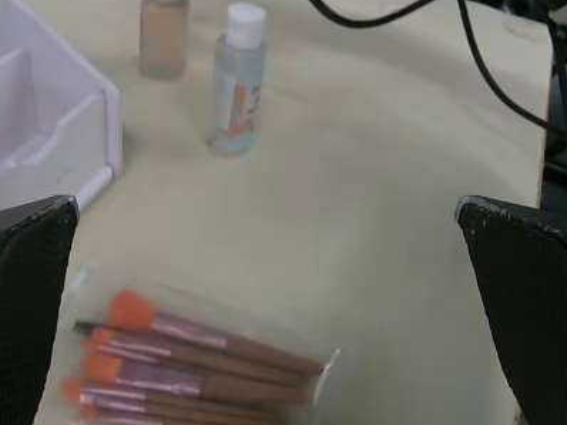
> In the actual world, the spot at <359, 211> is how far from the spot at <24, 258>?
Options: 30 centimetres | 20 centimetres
30 centimetres
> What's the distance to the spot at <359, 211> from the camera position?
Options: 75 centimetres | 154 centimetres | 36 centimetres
36 centimetres
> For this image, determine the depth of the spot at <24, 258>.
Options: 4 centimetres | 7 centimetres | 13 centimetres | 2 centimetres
7 centimetres
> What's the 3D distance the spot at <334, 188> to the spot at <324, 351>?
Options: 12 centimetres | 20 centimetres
12 centimetres
